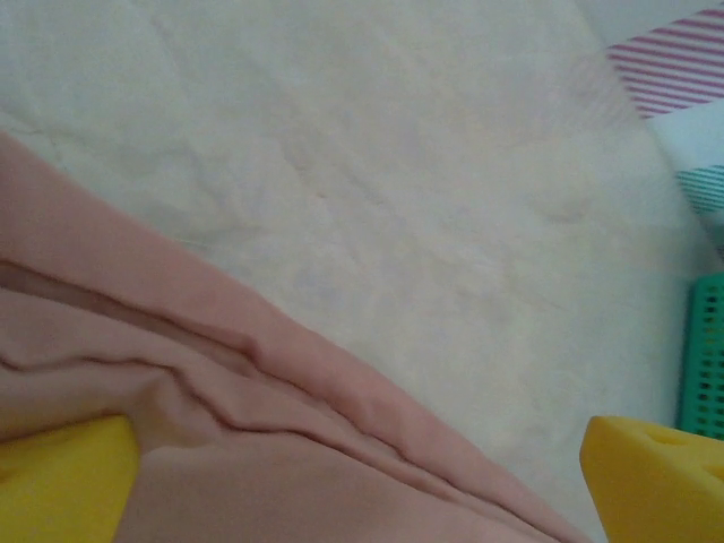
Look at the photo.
Let me know the depth of point (444, 243). I need it in centimetres. Tell me briefly.
Answer: Looks like 19 centimetres.
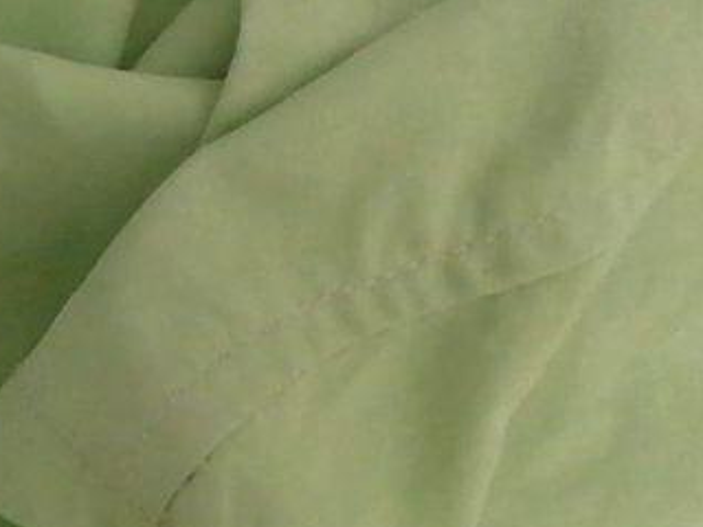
Let me know the depth of point (532, 479). I need it in centimetres. Tell me briefly.
Answer: Looks like 14 centimetres.
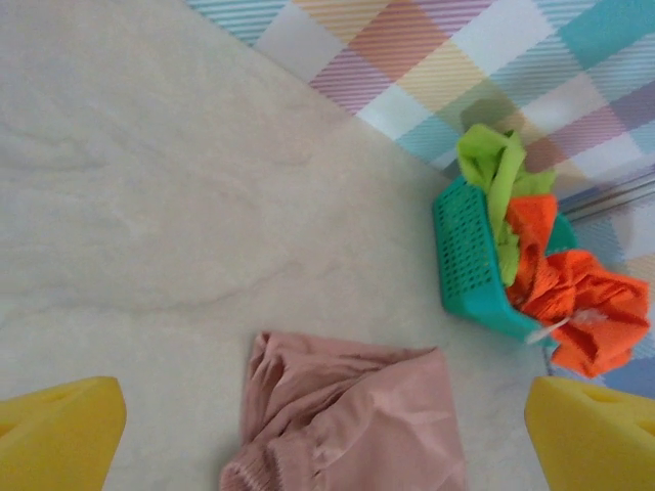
Let me know the depth of point (139, 470). I need it in centimetres. Tell me briefly.
Answer: Looks like 27 centimetres.
